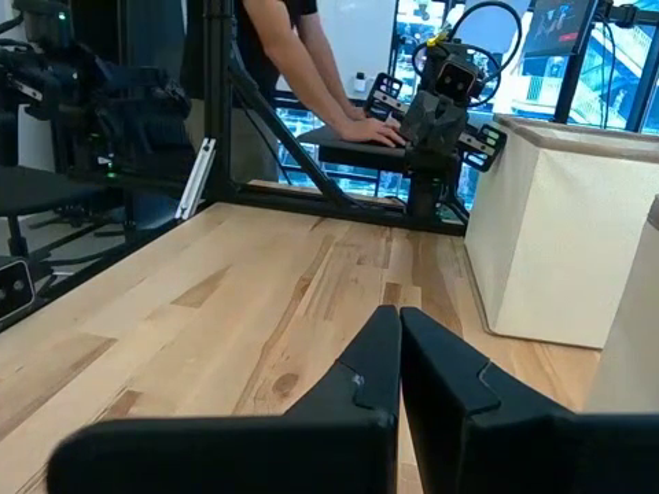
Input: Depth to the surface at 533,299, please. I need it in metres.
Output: 0.445 metres.
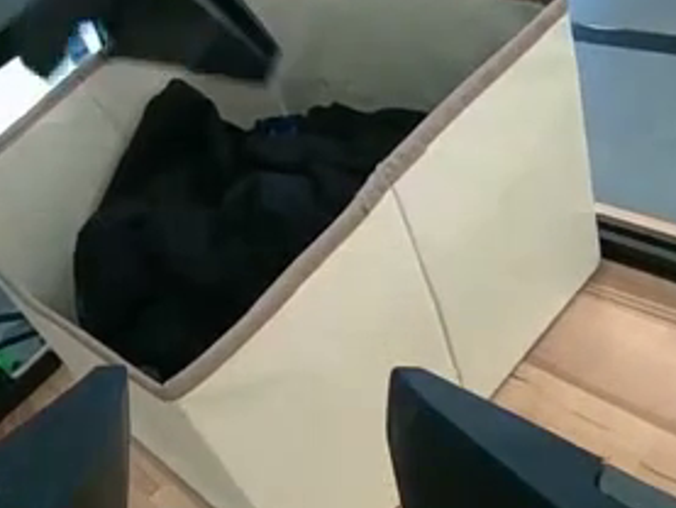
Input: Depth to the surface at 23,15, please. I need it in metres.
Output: 0.283 metres.
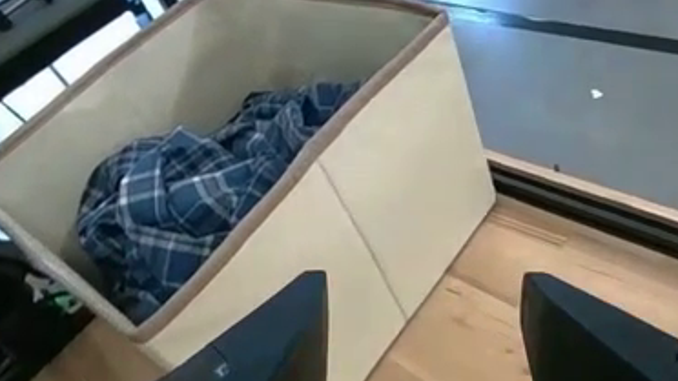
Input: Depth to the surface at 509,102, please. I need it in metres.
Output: 2.004 metres.
